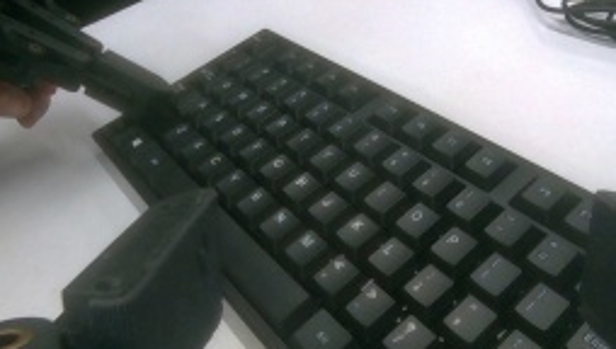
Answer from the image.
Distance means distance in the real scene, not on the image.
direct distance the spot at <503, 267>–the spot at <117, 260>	14.1 cm
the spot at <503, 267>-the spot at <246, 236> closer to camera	The spot at <503, 267>
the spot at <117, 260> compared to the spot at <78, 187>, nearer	The spot at <117, 260>
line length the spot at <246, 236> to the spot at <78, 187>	13.2 cm
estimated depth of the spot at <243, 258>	21.6 cm
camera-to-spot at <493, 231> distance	19.0 cm
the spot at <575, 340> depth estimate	15.5 cm
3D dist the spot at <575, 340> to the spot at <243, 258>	12.5 cm
